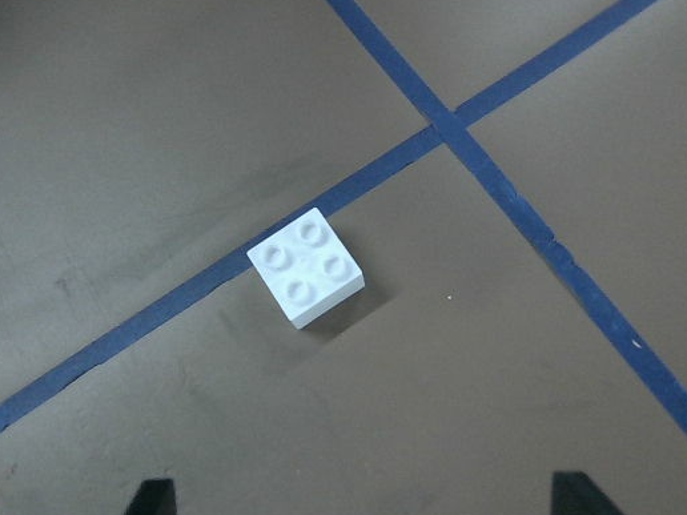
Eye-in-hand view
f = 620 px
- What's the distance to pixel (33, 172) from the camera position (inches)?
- I'd estimate 10.7in.
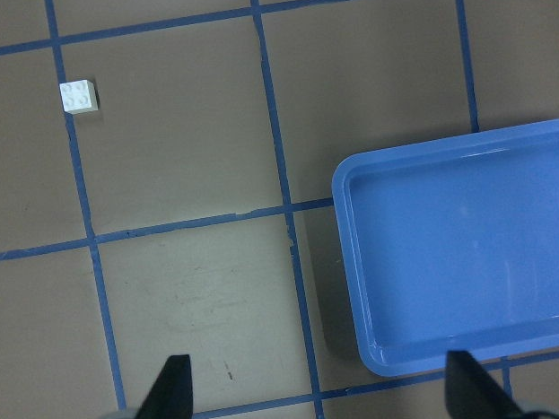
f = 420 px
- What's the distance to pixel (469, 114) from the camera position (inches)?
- I'd estimate 19.8in.
